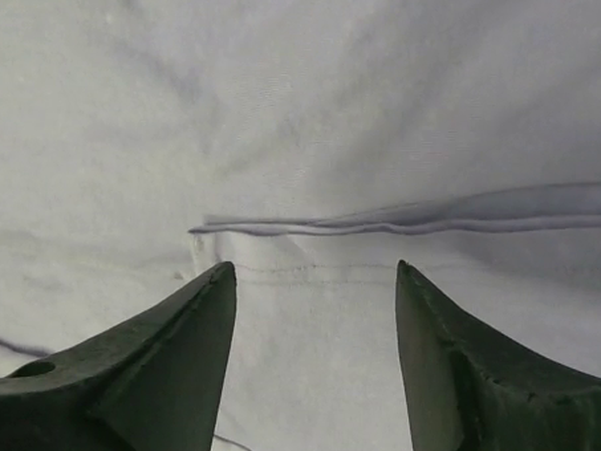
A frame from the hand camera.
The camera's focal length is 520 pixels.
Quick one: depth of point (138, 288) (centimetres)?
24.2 cm.

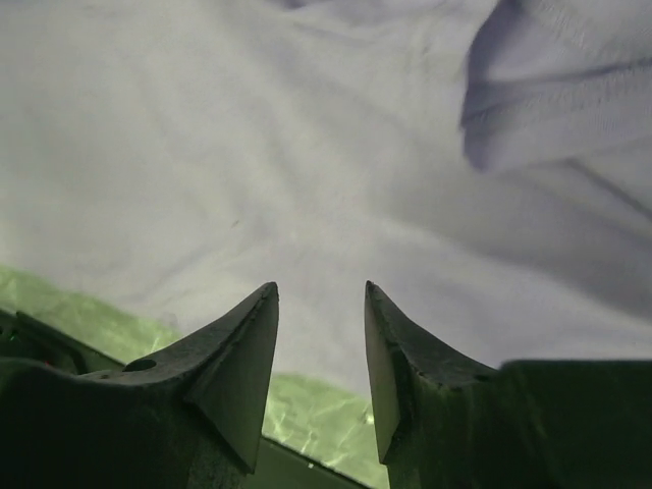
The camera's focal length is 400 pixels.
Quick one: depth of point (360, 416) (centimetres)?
25.5 cm.

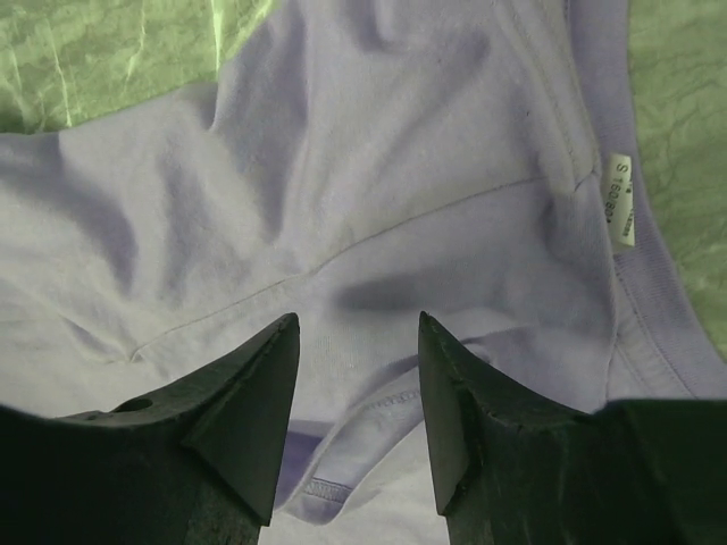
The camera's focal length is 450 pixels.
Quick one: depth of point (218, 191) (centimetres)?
17.1 cm.

